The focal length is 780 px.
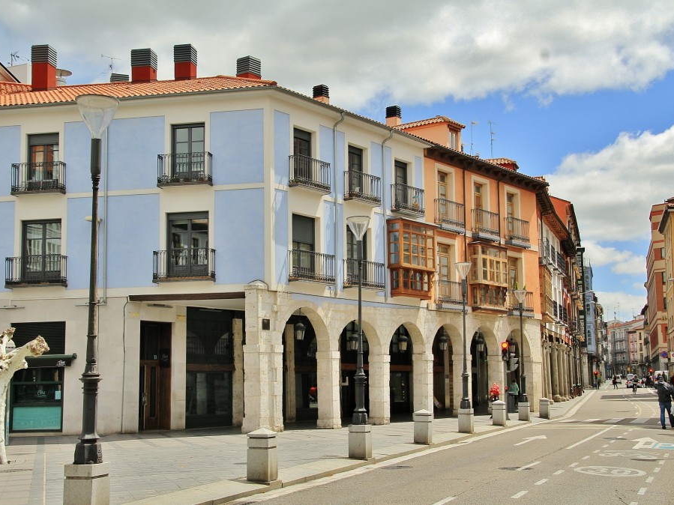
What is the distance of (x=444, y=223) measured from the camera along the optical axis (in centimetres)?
3301

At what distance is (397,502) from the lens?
11.6 m

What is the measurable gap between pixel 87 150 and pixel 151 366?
24.8 feet

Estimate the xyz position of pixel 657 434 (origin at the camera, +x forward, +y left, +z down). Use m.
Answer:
(24.31, -9.89, 5.60)

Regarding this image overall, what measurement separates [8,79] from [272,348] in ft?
68.2

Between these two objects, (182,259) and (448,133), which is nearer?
(182,259)

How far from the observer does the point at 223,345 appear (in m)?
28.3

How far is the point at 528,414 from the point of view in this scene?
3074cm

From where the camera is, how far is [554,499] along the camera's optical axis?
11.8 m

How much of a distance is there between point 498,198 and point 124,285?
19.1 meters

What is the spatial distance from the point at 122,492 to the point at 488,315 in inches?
987

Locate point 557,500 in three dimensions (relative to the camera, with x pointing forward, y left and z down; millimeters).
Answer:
(11683, -3271, 3689)

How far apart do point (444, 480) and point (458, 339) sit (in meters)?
20.5

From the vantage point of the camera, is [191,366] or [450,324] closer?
[191,366]

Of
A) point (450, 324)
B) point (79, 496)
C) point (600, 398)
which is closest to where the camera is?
point (79, 496)

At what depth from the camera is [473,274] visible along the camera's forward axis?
34.4 m

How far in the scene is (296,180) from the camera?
25702mm

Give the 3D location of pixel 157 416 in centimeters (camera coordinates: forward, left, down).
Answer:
(2662, 610, 561)

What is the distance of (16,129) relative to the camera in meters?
26.2

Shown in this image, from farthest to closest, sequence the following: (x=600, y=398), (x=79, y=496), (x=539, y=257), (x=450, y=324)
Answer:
(x=600, y=398), (x=539, y=257), (x=450, y=324), (x=79, y=496)

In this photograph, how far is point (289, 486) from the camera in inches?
539

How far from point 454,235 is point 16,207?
1754 centimetres

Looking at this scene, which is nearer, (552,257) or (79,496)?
(79,496)
